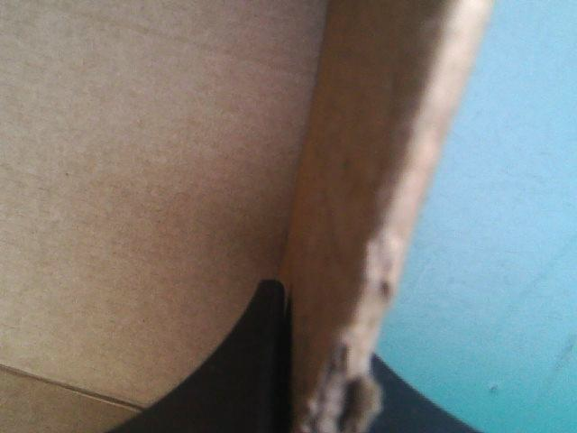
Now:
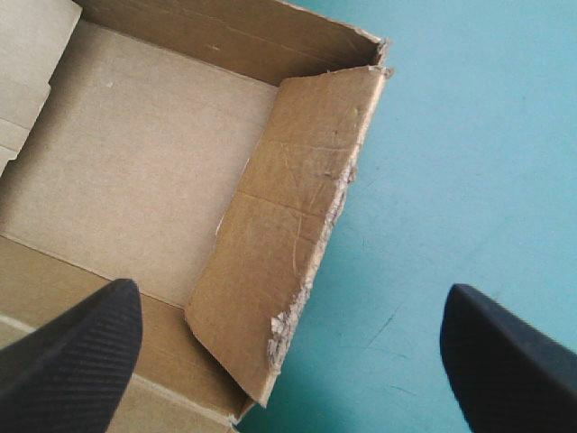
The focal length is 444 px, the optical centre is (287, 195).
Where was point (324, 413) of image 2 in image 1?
out of view
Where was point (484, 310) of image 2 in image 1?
on the gripper
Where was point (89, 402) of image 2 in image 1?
on the gripper
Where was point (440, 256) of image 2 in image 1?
[499, 294]
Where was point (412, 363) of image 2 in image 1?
out of view
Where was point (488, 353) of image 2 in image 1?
on the gripper
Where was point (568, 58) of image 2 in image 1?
out of view
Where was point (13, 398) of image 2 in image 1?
on the gripper
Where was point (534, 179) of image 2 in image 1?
out of view
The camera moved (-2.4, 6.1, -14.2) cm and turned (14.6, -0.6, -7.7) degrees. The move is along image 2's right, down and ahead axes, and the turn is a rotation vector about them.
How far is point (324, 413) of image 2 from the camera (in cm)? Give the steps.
In image 1: out of view, so can't triangulate
Estimated depth ≈ 31.0 cm
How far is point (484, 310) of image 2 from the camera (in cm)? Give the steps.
In image 1: it moves with the camera, so can't triangulate
Estimated depth ≈ 10.2 cm
